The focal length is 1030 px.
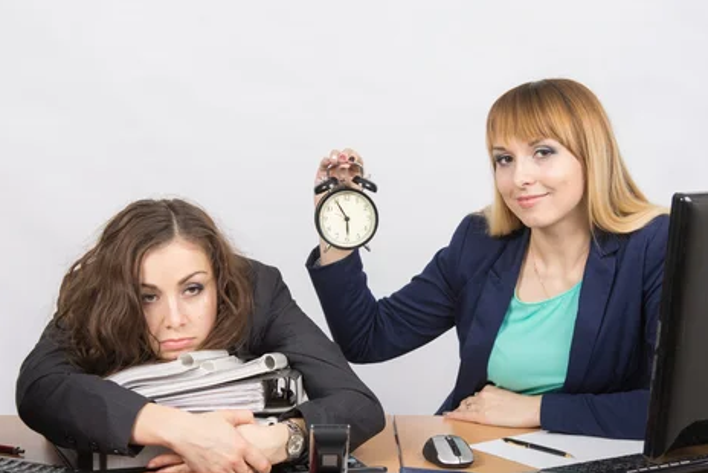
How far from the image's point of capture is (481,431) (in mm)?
2445

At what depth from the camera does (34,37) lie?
4016 millimetres

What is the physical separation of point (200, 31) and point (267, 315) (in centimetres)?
192

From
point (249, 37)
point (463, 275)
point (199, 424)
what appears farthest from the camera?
point (249, 37)

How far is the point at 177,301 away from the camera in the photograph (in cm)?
231

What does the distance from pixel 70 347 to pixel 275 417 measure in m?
0.51

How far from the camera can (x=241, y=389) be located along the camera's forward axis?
7.09 ft

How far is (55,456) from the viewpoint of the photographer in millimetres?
2268

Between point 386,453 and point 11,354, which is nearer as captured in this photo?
point 386,453

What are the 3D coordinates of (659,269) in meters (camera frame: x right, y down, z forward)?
(0.78, 0.08, 2.64)

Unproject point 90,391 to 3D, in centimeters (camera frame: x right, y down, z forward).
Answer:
(-53, 31, 208)

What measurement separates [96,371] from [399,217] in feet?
6.57

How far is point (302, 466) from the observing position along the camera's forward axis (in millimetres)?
2133

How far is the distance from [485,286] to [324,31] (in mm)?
1616

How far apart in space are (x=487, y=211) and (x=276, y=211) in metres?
1.30

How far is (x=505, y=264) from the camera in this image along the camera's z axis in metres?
2.86

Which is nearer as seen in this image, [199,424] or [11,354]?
[199,424]

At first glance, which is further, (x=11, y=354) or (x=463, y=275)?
(x=11, y=354)

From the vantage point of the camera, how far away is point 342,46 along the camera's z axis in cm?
410

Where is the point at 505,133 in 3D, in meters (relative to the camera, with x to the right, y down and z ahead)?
(0.40, -0.27, 2.75)

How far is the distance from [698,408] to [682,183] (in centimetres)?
265

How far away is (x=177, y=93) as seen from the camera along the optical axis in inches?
160

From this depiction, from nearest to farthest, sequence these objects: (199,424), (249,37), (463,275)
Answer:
(199,424)
(463,275)
(249,37)
